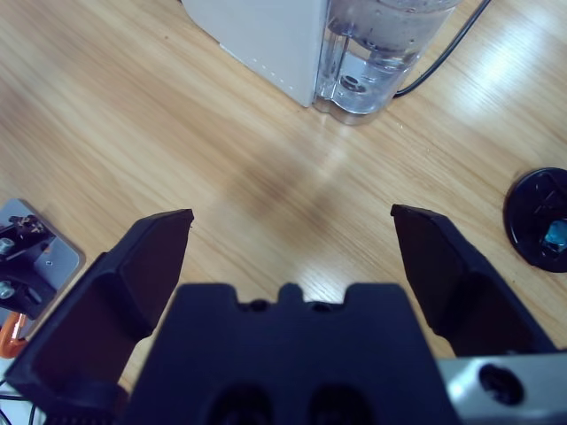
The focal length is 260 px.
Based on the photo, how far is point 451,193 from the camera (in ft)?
0.917

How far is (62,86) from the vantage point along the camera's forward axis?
29.4cm

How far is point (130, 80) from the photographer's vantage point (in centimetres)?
29.4

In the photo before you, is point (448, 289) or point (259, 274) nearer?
point (448, 289)

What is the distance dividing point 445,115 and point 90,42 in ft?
1.360

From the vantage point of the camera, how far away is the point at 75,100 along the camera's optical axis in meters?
0.292

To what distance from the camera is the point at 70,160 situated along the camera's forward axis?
0.285 m

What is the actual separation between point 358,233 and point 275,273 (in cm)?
9.6

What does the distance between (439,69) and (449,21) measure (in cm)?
6.4

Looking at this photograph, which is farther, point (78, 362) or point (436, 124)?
point (436, 124)

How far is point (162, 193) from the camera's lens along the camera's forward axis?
0.922 ft

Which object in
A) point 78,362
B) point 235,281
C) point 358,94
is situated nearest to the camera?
point 78,362

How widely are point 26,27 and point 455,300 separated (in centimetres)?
51.6

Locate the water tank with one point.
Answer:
(381, 53)

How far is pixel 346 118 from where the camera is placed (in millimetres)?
276

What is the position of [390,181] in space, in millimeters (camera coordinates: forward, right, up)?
(281, 107, 47)

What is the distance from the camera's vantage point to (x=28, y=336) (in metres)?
0.269

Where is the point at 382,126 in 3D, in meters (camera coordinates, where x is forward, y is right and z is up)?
(0.287, 0.100, 0.108)
